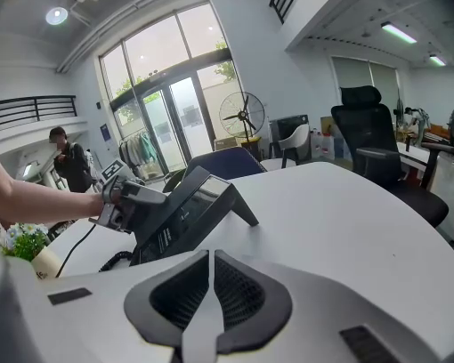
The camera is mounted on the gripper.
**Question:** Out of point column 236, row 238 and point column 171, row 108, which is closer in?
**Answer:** point column 236, row 238

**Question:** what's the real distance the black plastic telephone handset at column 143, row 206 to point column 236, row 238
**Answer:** 0.19 m

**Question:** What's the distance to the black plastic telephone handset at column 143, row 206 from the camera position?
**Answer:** 0.24 m

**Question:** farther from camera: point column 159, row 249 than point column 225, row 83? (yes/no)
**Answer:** no

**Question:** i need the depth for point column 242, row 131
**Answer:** 2.52 m

